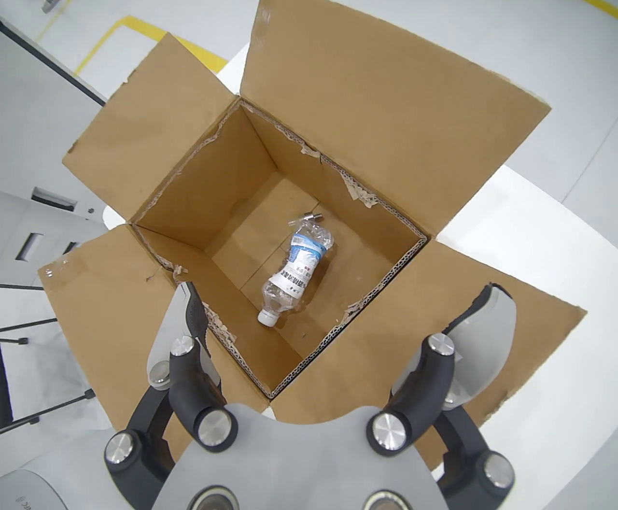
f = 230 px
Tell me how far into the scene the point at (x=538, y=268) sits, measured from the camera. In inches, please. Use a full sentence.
The point at (x=538, y=268) sits 13.1 inches from the camera.
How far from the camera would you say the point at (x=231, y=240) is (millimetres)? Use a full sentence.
The depth of the point at (x=231, y=240) is 456 millimetres.
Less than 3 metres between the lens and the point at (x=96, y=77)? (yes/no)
Yes
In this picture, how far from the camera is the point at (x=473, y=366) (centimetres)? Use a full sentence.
In this image, the depth of the point at (x=473, y=366) is roughly 7.0 centimetres.
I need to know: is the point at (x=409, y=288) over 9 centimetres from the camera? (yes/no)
Yes
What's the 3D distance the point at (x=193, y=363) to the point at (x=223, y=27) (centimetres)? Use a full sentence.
The distance of the point at (x=193, y=363) from the point at (x=223, y=27) is about 210.3 centimetres.
